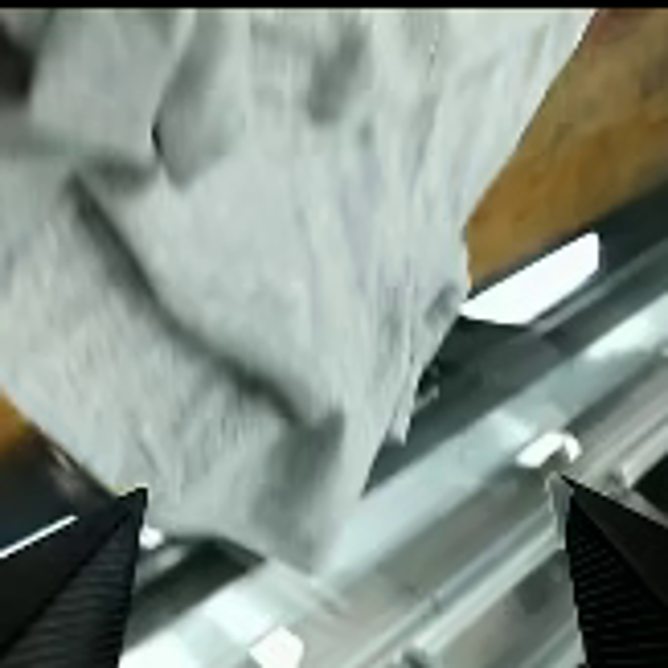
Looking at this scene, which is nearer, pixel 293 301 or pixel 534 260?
pixel 293 301

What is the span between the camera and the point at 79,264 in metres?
0.322

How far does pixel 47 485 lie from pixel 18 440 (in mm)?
23

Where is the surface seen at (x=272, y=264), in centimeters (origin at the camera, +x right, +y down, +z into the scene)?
(-2.3, -2.7, 37.7)

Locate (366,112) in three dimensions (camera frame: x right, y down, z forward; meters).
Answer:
(0.013, -0.087, 0.389)

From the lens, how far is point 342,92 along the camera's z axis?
376 millimetres

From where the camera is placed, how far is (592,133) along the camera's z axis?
527mm

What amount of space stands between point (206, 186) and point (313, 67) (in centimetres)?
6.2

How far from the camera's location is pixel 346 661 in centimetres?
48.9

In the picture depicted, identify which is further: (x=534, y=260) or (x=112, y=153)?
(x=534, y=260)

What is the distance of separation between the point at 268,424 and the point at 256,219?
0.089 m

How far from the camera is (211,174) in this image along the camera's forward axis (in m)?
0.344

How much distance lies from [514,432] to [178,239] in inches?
10.60

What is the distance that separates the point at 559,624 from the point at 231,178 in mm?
419

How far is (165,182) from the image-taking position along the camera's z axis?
1.077 ft

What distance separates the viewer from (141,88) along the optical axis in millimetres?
302

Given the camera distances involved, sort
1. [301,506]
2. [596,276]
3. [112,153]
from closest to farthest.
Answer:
[112,153] < [301,506] < [596,276]

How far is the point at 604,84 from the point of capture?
20.46 inches

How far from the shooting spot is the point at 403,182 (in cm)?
41.8

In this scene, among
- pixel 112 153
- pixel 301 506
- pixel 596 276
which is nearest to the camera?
pixel 112 153

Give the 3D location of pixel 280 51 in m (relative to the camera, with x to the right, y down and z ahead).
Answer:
(-0.019, -0.099, 0.350)

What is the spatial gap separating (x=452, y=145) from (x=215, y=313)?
14.3cm

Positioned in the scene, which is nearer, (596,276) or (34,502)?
(34,502)
